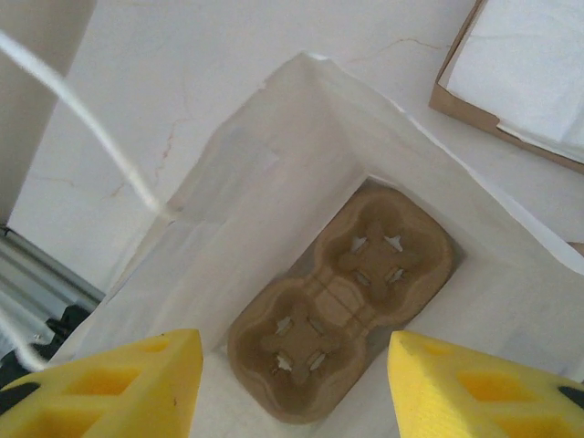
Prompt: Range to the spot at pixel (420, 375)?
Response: 73 mm

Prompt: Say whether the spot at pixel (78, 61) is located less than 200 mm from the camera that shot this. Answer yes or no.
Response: no

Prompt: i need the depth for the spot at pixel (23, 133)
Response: 519 mm

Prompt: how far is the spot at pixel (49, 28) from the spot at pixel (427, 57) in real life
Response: 505 mm

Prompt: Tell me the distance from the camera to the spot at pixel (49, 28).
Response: 497 mm

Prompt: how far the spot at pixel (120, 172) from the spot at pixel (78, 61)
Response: 176 mm

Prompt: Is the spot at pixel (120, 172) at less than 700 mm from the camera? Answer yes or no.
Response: yes

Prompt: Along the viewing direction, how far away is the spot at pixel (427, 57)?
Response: 354 mm

